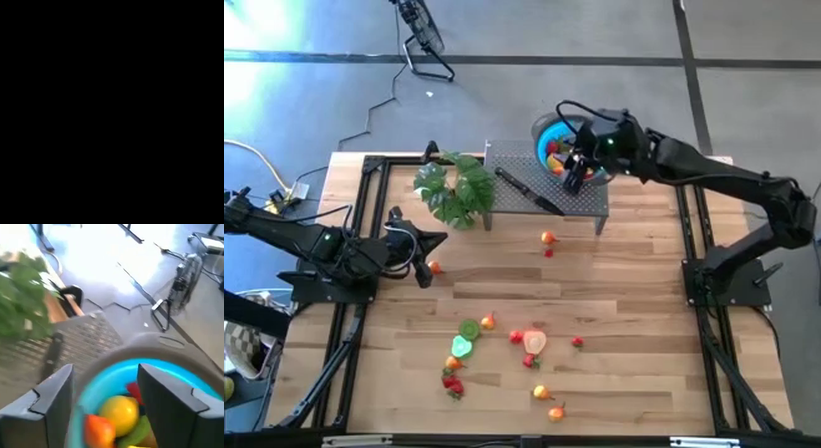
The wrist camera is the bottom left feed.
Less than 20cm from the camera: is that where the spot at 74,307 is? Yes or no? No.
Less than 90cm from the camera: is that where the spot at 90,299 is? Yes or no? No.
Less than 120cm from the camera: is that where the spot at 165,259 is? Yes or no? No.
